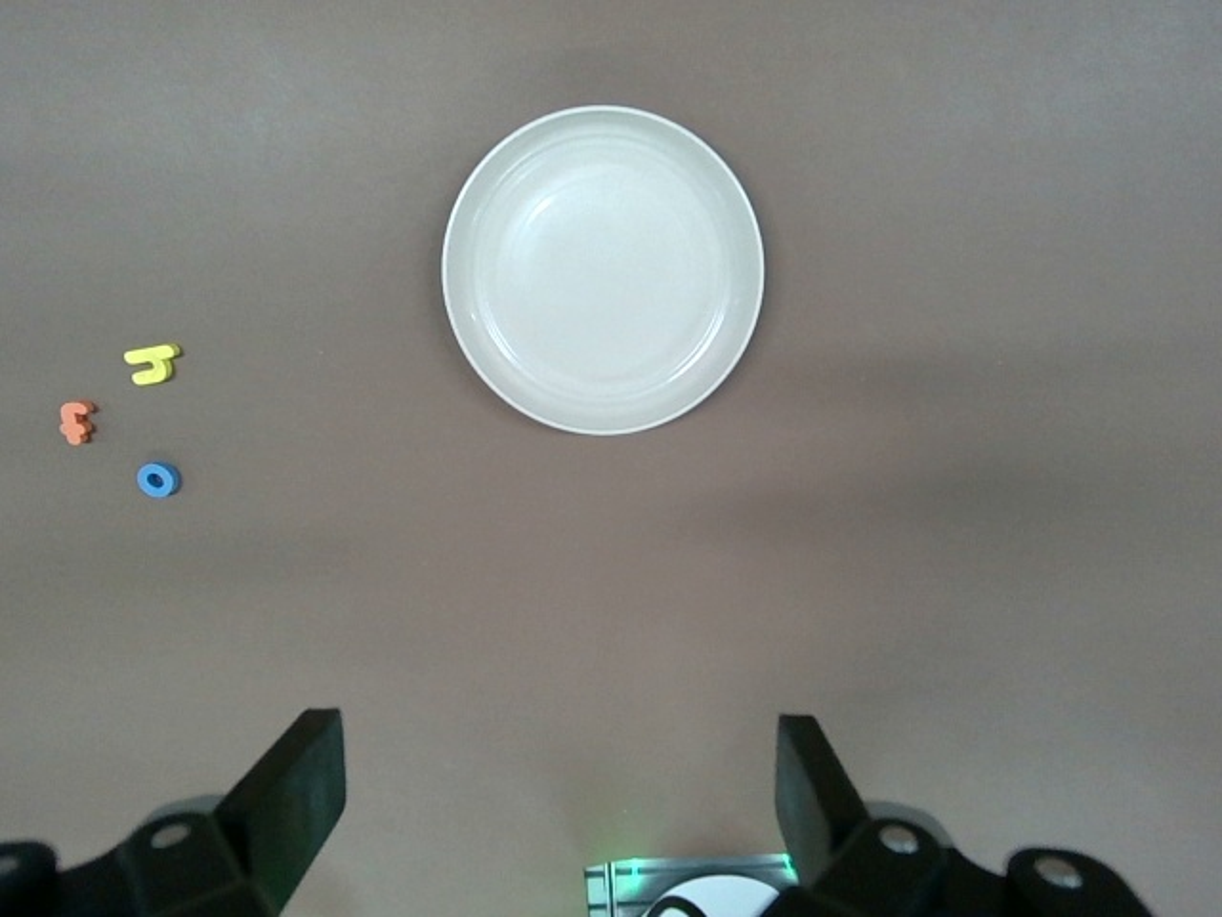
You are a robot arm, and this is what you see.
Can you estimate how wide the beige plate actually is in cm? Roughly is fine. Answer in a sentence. It's about 20 centimeters across.
